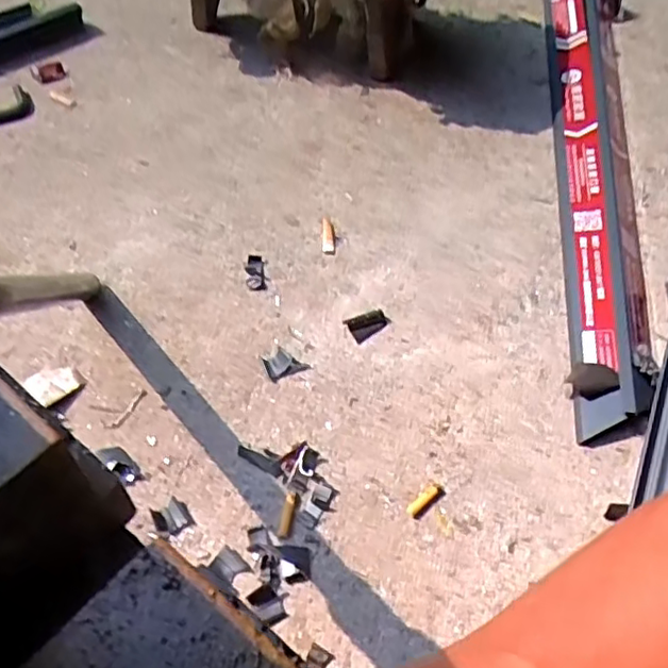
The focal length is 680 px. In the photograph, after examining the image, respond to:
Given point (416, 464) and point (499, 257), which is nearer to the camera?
point (416, 464)

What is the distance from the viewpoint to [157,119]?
72.0cm

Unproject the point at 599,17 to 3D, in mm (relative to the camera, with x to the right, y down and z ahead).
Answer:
(375, -447, 957)

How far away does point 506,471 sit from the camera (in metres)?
0.545

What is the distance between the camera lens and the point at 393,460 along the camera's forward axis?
545 mm

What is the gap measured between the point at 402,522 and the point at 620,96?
606 millimetres

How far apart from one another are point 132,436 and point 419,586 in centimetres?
25.0

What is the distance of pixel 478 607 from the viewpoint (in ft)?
1.598

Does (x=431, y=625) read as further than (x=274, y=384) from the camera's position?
No

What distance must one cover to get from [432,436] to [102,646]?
45.7cm

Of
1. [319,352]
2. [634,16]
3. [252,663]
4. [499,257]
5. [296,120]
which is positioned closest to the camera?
[252,663]

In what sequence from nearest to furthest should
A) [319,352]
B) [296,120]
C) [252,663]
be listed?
[252,663] → [319,352] → [296,120]

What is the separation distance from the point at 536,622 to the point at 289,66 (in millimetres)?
658

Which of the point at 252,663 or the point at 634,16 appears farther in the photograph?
the point at 634,16

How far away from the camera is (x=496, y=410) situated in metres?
0.574

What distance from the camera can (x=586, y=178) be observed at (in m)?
0.714

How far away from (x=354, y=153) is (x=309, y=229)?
0.117 metres

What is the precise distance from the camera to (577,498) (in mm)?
537

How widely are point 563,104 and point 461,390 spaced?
40.5 centimetres

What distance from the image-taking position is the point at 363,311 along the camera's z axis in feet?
2.012

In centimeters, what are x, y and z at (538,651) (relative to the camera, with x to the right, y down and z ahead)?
(8.0, 12.4, 26.4)

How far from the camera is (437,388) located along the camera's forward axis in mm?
582

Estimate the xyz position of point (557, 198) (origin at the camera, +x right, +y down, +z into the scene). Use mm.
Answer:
(235, -142, 712)
